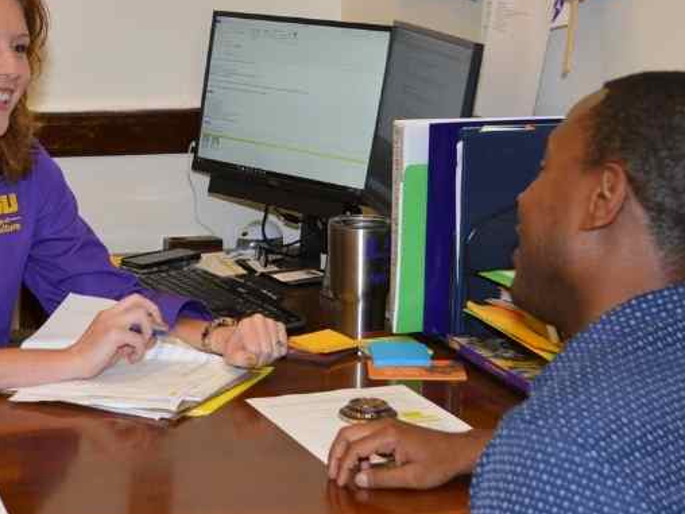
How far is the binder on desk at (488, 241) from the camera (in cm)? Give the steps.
Endpoints: (469, 122), (459, 332)
Physical size: about 31.8 cm
Size in the image = sqrt((469 - 459)^2 + (332 - 122)^2) = 210 px
Focal length: about 1490 px
Distance from the camera = focal length * physical size / size in the image = 1490 * 31.8 / 210 = 225.6 cm
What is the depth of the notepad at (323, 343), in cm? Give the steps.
Endpoints: (289, 350), (357, 340)
Physical size: about 10.3 cm
Size in the image = sqrt((357 - 289)^2 + (350 - 340)^2) = 69 px
Distance from the camera = focal length * physical size / size in the image = 1490 * 10.3 / 69 = 222.4 cm
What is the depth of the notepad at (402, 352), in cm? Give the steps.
Endpoints: (363, 352), (432, 352)
Physical size: about 10.0 cm
Size in the image = 432 - 363 = 69 px
Distance from the camera = focal length * physical size / size in the image = 1490 * 10.0 / 69 = 215.9 cm
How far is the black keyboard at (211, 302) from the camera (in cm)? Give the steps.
Endpoints: (144, 285), (296, 312)
Physical size: about 27.2 cm
Size in the image = sqrt((296 - 144)^2 + (312 - 285)^2) = 154 px
Distance from the camera = focal length * physical size / size in the image = 1490 * 27.2 / 154 = 263.2 cm
